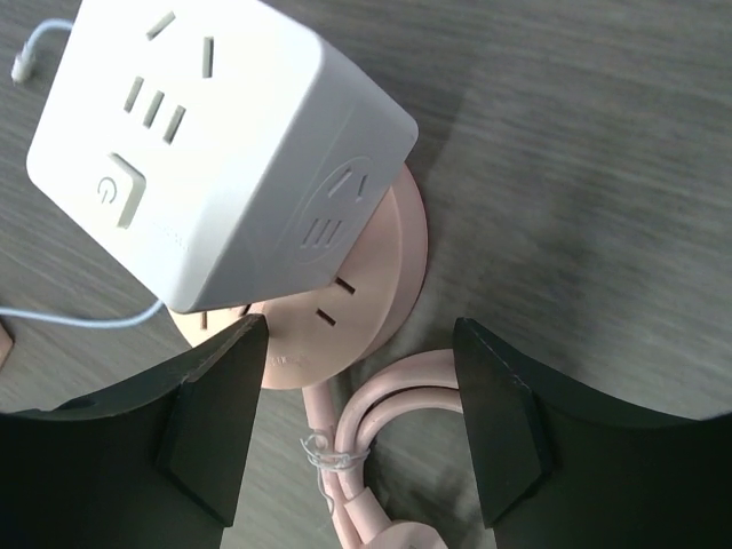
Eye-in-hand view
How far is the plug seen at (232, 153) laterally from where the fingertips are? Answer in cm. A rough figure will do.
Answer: Left: 2 cm
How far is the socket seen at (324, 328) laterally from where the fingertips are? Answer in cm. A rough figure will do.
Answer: Left: 1 cm
